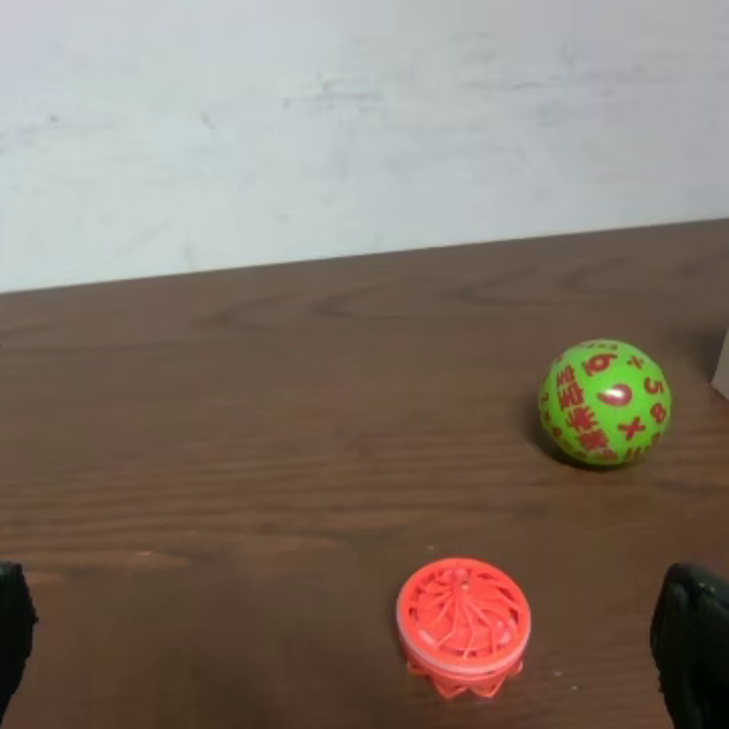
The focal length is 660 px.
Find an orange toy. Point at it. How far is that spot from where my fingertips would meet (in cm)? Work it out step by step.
Where the fingertips would meet: at (324, 598), depth ~ 9.5 cm
Orange toy: at (462, 606), depth ~ 26.0 cm
Ahead = object depth - fingertip depth = 26.0 - 9.5 = 16.5 cm
Right of the fingertips ~ 5.3 cm
Down from the fingertips ~ 6.1 cm
Total distance = sqrt(ahead**2 + right**2 + down**2) = sqrt(16.5**2 + 5.3**2 + 6.1**2) = 18.4 cm
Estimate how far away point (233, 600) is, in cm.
29.8
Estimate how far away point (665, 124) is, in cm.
57.2
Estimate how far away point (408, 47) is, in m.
0.513
